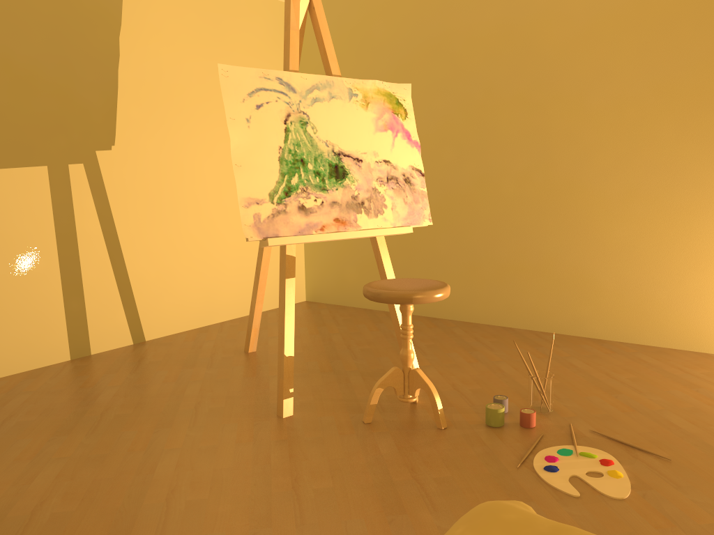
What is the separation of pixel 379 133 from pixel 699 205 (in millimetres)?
1768

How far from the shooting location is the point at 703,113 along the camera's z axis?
3.22 meters

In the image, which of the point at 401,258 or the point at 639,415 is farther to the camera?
the point at 401,258

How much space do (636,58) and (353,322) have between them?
233 centimetres

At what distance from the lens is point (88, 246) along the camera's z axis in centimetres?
351

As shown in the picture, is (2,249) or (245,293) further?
(245,293)

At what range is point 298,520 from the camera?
5.82ft

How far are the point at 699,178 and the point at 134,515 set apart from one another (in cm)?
310

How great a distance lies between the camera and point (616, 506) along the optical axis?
1815 mm

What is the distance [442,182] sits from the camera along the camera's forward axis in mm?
4172

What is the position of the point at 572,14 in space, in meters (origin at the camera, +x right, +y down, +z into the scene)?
(1.24, -1.45, 3.54)

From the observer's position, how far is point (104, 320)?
11.9ft

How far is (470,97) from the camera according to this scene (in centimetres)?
398

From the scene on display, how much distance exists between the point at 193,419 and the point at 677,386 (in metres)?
2.16

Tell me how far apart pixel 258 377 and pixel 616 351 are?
1956 mm

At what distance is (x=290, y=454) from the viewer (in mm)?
2207

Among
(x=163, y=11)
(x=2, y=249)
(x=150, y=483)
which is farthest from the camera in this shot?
(x=163, y=11)

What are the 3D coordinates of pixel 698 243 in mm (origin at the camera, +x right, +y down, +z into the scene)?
(1824, -129, 3305)

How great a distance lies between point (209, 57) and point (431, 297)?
2.66 metres

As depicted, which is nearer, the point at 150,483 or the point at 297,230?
the point at 150,483

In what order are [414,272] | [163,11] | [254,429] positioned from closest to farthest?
1. [254,429]
2. [163,11]
3. [414,272]

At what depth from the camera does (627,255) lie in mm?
3527

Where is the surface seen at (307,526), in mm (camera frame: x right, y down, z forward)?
(-139, 731, 1745)
